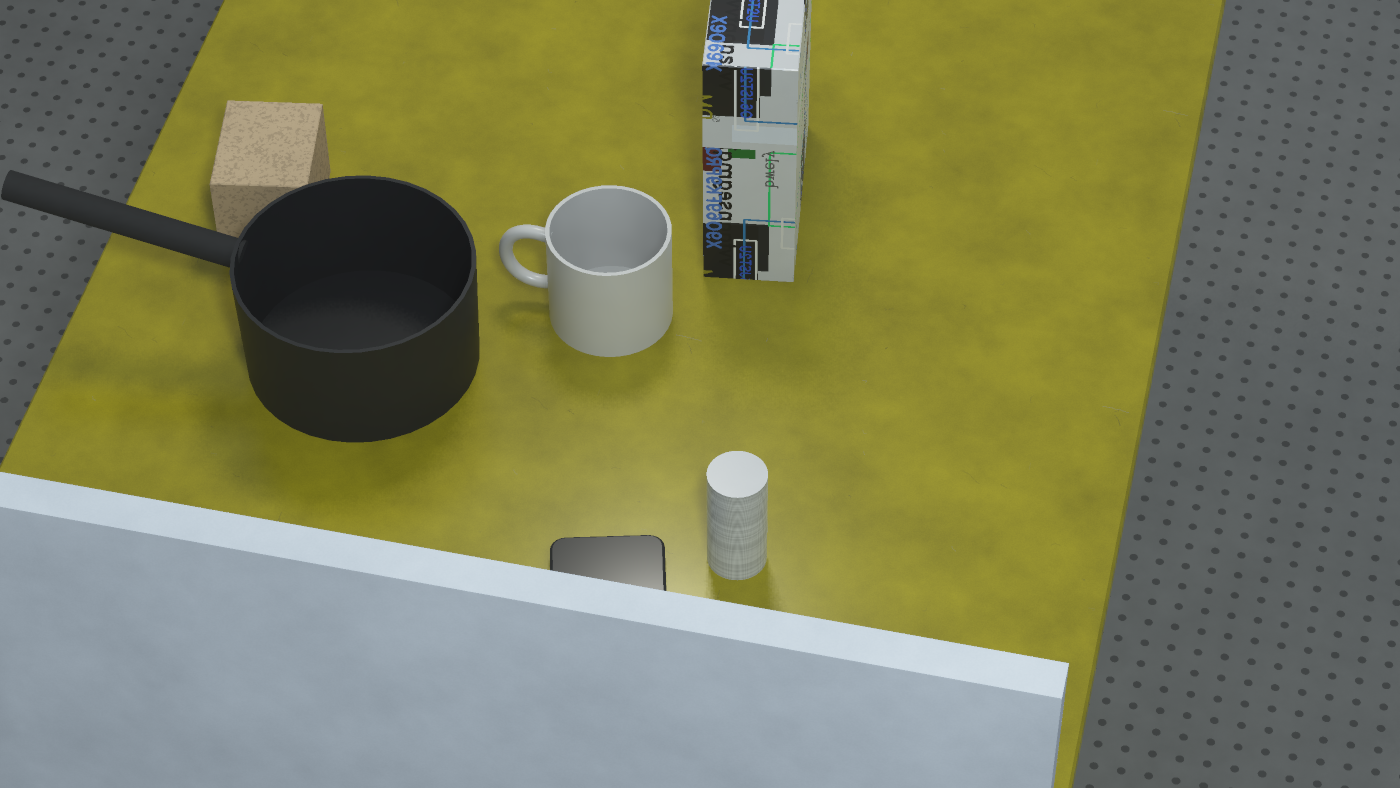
How far is the box at [265, 158] from where the picture was taken? [centimeters] Roughly is fine. Say it as you would aloud. Answer: two hundred forty-nine centimetres
Give the depth of the spot at pixel [1154, 269] relative to the camera. [centimeters] Roughly is fine. Say it as you would aloud. Answer: two hundred fifty-one centimetres
please estimate depth for the cylinder at [737, 515]
[centimeters] Roughly is fine. Say it as you would aloud. Answer: two hundred twenty-seven centimetres
how far the cylinder at [737, 515] from the box at [265, 158]
[centimeters] Roughly is fine. Say it as you would aloud. Answer: forty-seven centimetres
The spot at pixel [1292, 221] — depth? [centimeters] Roughly is fine. Say it as you would aloud. Answer: three hundred forty-seven centimetres
Estimate the distance that separates the spot at pixel [706, 68] and the pot at [329, 296]. [centimeters] Roughly is fine. Say it as you would aloud. Answer: thirty-four centimetres
depth of the spot at pixel [706, 68]
[centimeters] Roughly is fine. Say it as you would aloud. Answer: two hundred thirty-six centimetres
